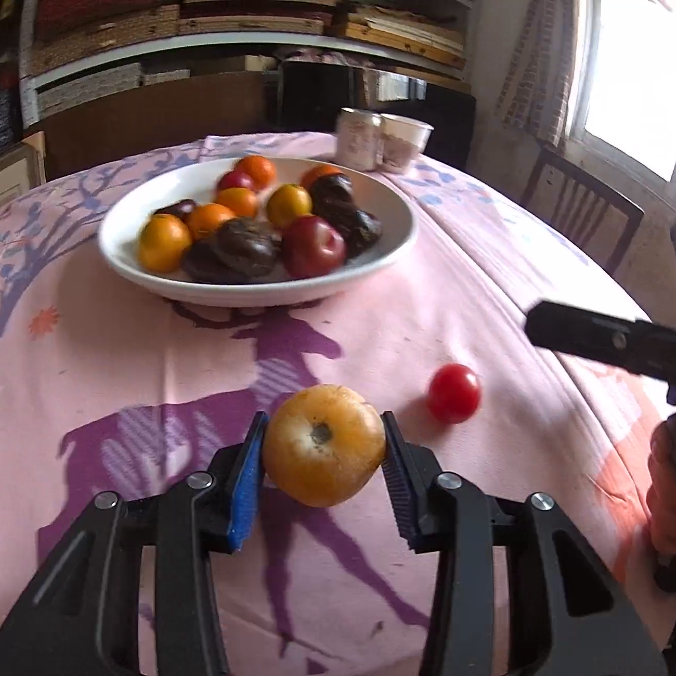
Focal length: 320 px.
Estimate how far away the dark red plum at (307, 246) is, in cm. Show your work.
Physical size ≈ 3.8 cm
Opposite edges: (281, 251), (343, 241)
Size in the image = √((343 - 281)² + (251 - 241)²) = 63 px
Distance = focal length × physical size / size in the image = 320 × 3.8 / 63 = 19.3 cm
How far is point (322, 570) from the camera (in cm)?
10.1
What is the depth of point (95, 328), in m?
0.17
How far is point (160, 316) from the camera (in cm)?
18.1
